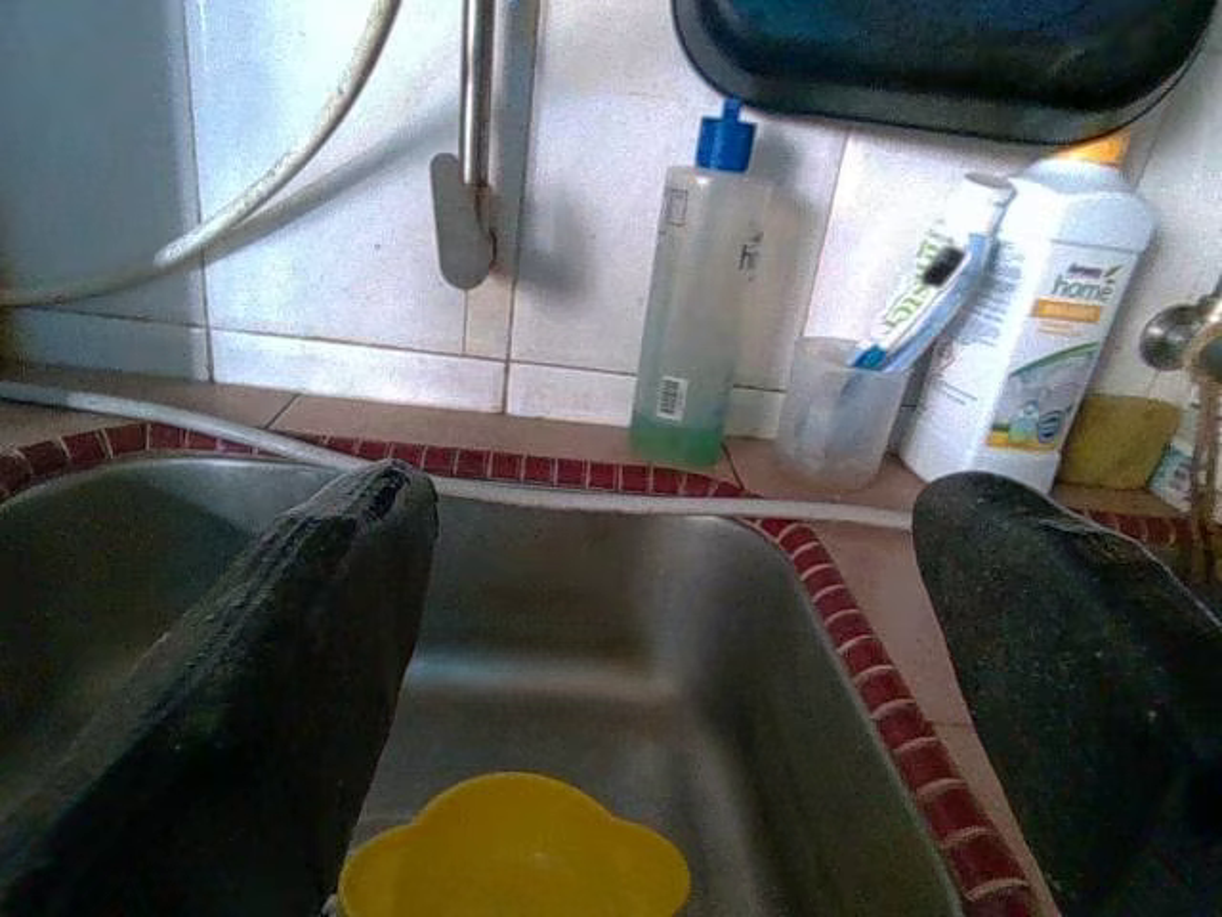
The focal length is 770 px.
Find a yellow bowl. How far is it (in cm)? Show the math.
Location: (506, 845)
Opposite edges: (363, 845), (673, 845)
Span in the image = 673 - 363 = 310 px
Real span ~ 13.8 cm
Depth = focal length * real span / span in the image = 770 * 13.8 / 310 = 34.3 cm
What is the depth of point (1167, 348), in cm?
52.2
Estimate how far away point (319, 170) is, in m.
0.46
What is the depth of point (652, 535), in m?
0.45
